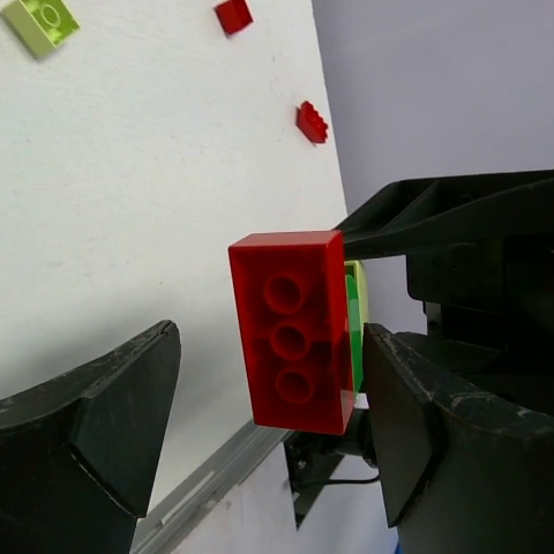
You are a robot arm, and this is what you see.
Suppose a robot drags the green brick seen at (44, 23) a little to the right. Relative to the image, is that away from the centre or toward the centre? Format: JSON Answer: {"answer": "toward the centre"}
Suppose an object were set at the exact midpoint of the red lego seen at (287, 274) and the green brick seen at (44, 23). Would it show up right of the red lego seen at (287, 274) in the image? Format: JSON Answer: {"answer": "no"}
If this scene were split into depth-ordered layers for compositing, would the layer for the green brick seen at (44, 23) sit below the layer for the red lego seen at (287, 274)? Format: JSON Answer: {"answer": "yes"}
